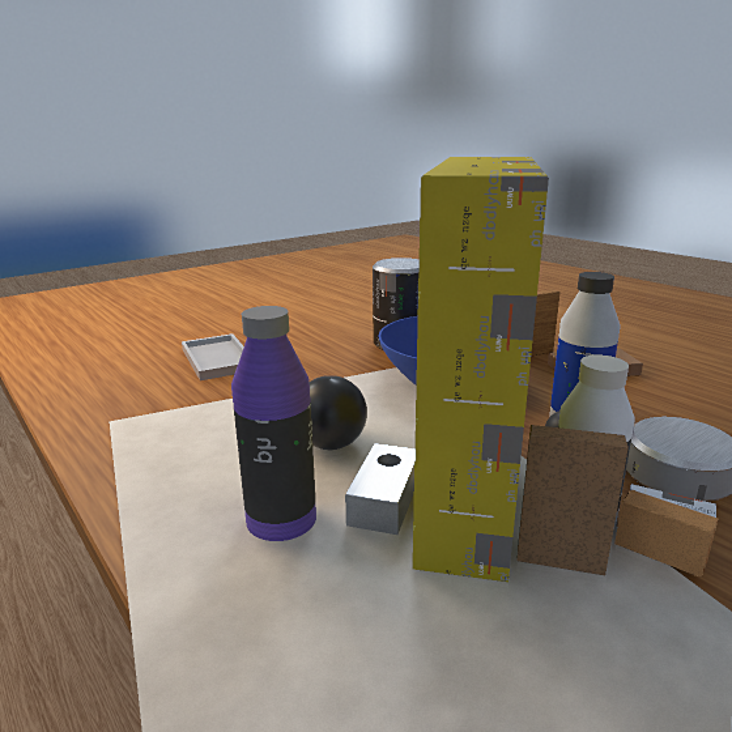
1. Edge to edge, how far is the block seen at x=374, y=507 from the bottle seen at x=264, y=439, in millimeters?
Approximately 23 millimeters
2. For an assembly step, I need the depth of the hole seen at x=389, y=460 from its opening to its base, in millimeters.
Approximately 9 millimeters
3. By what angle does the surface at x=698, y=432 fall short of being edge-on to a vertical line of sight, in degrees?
Approximately 90 deg
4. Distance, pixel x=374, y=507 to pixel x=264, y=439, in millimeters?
Approximately 95 millimeters
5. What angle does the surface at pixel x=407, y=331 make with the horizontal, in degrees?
Approximately 61 deg
